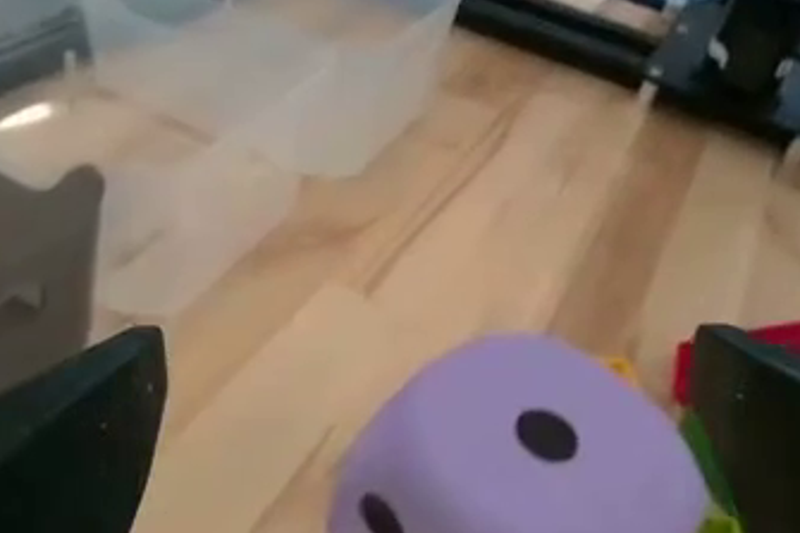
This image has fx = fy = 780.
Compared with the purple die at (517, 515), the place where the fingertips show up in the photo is higher.
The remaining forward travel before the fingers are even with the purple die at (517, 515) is 2 in.
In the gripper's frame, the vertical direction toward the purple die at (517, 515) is down.
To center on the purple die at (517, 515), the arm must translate right.
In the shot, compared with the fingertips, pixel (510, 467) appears lower.
